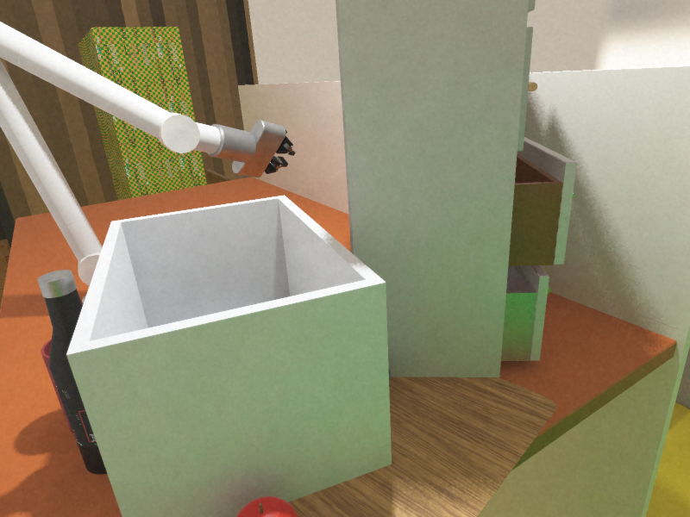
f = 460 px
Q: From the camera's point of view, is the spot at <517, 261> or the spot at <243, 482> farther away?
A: the spot at <517, 261>
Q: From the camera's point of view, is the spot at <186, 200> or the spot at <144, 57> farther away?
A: the spot at <144, 57>
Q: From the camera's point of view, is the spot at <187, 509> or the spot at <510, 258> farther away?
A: the spot at <510, 258>
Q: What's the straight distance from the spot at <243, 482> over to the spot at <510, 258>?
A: about 40.2 cm
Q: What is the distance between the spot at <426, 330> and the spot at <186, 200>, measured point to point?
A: about 132.8 cm
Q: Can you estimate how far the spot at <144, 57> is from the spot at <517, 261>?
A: about 213.3 cm
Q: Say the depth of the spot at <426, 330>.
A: about 60.8 cm
